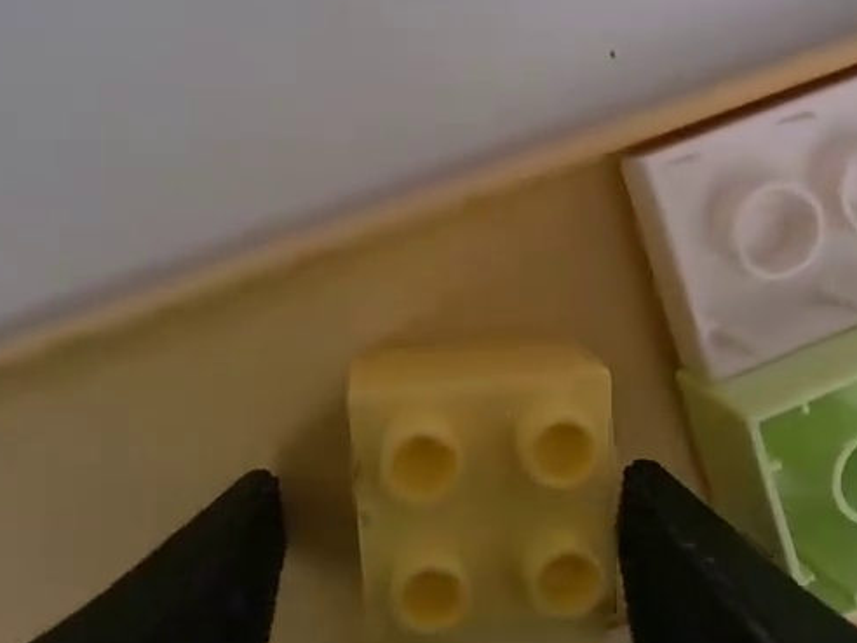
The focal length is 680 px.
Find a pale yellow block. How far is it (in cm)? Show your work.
Position in the image: (483, 452)
Endpoints: (358, 513), (616, 501)
Apparent size = sqrt((616 - 358)^2 + (513 - 501)^2) = 258 px
Physical size: about 3.3 cm
Depth = focal length * physical size / apparent size = 680 * 3.3 / 258 = 8.7 cm
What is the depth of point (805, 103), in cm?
9.4
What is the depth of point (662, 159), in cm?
9.1
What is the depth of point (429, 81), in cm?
9.8
